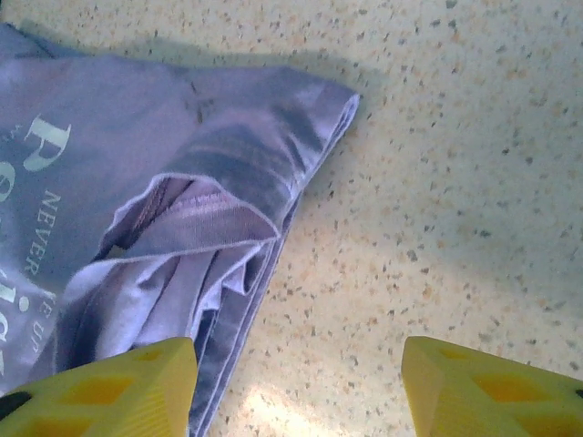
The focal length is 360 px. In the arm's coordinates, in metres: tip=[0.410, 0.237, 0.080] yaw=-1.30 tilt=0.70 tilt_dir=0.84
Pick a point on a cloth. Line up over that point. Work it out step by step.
Cloth: pixel (155, 177)
Spot straight below the gripper: (362, 318)
Gap right in the picture ~ -0.062 m
Gap up in the picture ~ 0.057 m
Picture right, in the arm's axes = (cos(yaw), sin(yaw)) = (cos(-1.30), sin(-1.30)) = (0.267, -0.964)
Picture up, in the arm's axes = (-sin(yaw), cos(yaw)) = (0.964, 0.267)
Move = gap right * picture right + gap up * picture up = -0.062 * (0.267, -0.964) + 0.057 * (0.964, 0.267) = (0.038, 0.075) m
Target = tip + move = (0.410, 0.237) + (0.038, 0.075) = (0.448, 0.312) m
Length of the move = sqrt(0.038**2 + 0.075**2) = 0.084 m
Lined up already (within 0.02 m)? 0.084 >= 0.02, so no
